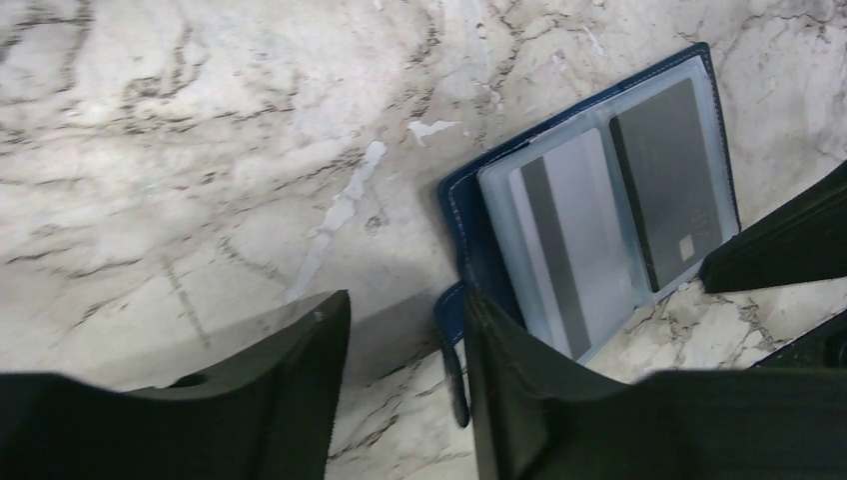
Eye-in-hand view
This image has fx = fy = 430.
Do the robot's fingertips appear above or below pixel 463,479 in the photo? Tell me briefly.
The robot's fingertips appear above pixel 463,479 in the photo.
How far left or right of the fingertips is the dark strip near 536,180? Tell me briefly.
48 mm to the right, roughly.
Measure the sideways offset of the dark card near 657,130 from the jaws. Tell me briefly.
Should be 110 mm to the right.
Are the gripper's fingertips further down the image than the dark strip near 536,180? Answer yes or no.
Yes.
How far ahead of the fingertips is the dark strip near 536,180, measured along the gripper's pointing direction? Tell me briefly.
38 mm ahead.
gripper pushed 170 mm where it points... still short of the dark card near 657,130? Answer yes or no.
No
